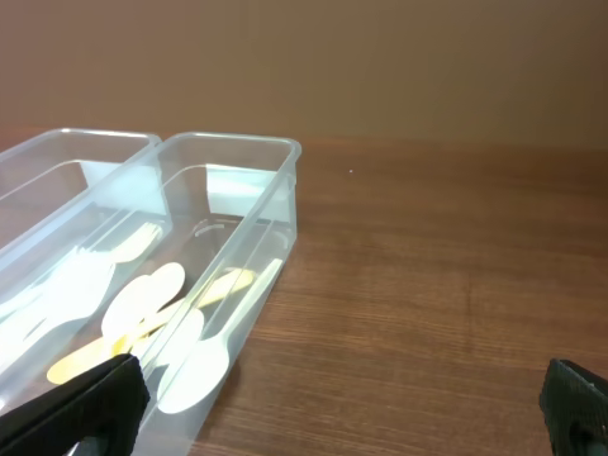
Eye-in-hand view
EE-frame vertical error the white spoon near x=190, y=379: Down 132 mm.
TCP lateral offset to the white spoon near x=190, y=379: Left 101 mm.
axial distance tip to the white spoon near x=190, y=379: 130 mm.
